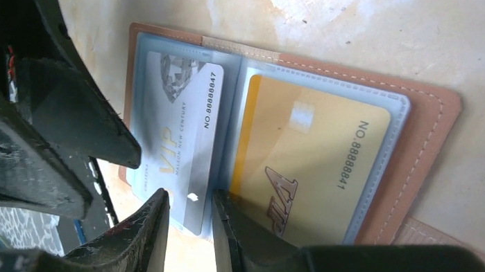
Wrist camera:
If you numbered the thin card at [312, 131] and the grey-banded credit card at [175, 104] from right to left, which would get number 1: the grey-banded credit card at [175, 104] or the thin card at [312, 131]?
Answer:
the thin card
Which way should the gripper move sideways to back away from the thin card at [312, 131], left or right, from the camera's view?
Answer:
left
